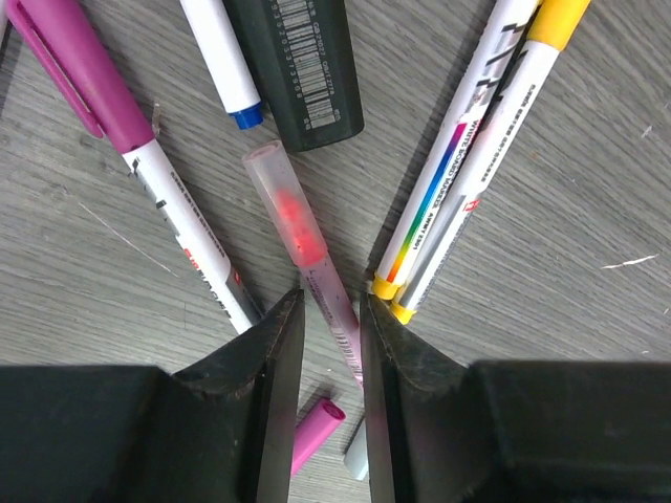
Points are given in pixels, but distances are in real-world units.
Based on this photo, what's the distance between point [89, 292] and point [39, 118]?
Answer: 5.6 centimetres
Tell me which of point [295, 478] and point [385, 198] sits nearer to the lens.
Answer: point [385, 198]
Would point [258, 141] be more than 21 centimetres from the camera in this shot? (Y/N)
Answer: N
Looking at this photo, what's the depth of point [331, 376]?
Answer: 17.2 centimetres
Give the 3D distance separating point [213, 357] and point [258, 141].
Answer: 6.6 centimetres
